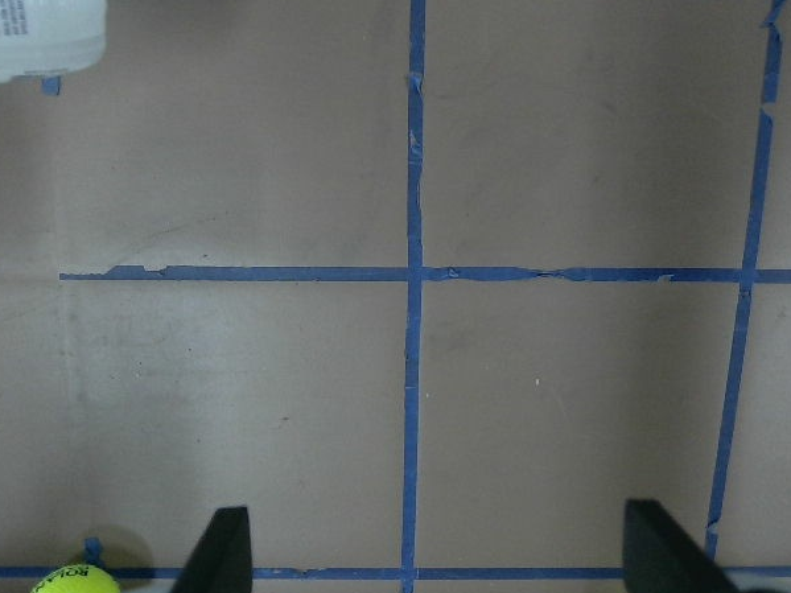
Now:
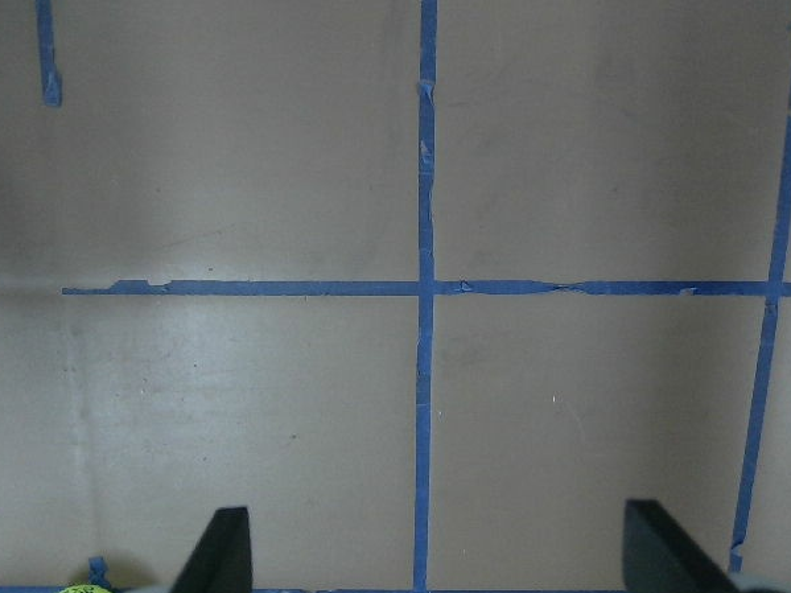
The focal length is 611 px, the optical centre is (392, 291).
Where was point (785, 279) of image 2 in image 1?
[758, 266]
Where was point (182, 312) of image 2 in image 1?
[178, 297]
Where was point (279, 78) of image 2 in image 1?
[273, 70]
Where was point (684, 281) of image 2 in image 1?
[662, 268]
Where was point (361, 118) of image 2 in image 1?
[352, 109]
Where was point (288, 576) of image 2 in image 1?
[280, 555]
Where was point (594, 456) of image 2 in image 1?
[576, 437]
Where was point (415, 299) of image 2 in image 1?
[404, 284]
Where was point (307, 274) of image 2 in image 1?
[299, 260]
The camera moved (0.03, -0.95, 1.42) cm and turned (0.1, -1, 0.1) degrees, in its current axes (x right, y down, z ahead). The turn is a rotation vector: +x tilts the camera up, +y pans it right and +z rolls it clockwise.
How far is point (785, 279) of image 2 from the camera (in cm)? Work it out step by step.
Same point in image 1: (758, 266)
Lens distortion: small
Without the rotation = (758, 266) rotated by (-0.1, 1, -0.1) degrees = (773, 266)
Disparity in y = 266 - 279 = -13 px
Pixels from centre = 266 - 291 = -25 px
Depth = (focal length · move down - pixels from centre · move ahead) / disparity = (611 · (-0.95) - (-25) · 1.42) / (-13) = (-580.45 - (-35.5)) / (-13) = -544.95 / (-13) = 41.9 cm
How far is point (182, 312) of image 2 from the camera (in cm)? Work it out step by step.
Same point in image 1: (178, 297)
Lens distortion: small
Without the rotation = (178, 297) rotated by (-0.1, 1, -0.1) degrees = (190, 298)
Disparity in y = 298 - 312 = -14 px
Pixels from centre = 298 - 291 = 7 px
Depth = (focal length · move down - pixels from centre · move ahead) / disparity = (611 · (-0.95) - 7 · 1.42) / (-14) = (-580.45 - 9.94) / (-14) = -590.39 / (-14) = 42.2 cm
